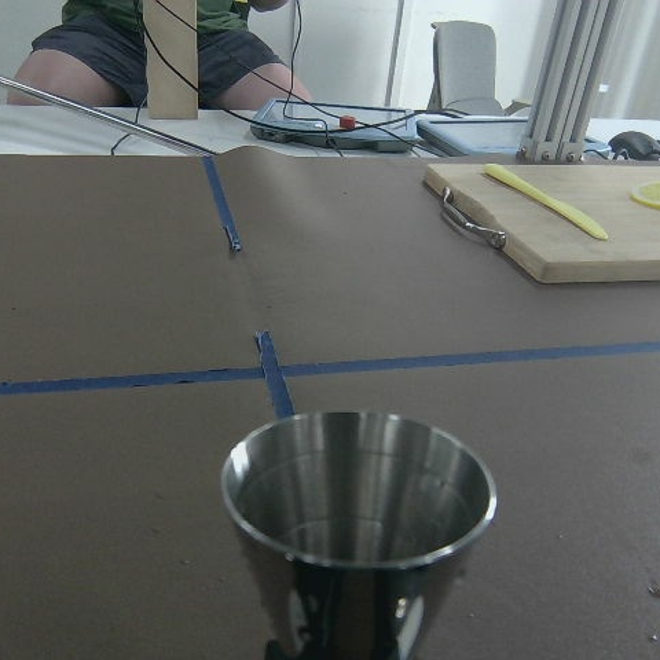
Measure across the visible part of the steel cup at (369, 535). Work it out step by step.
Real span ≈ 5.6 cm
Opposite edges: (246, 535), (480, 535)
Apparent span = 480 − 246 = 234 px
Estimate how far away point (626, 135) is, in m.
1.25
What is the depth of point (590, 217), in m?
0.54
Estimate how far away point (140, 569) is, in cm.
23.3
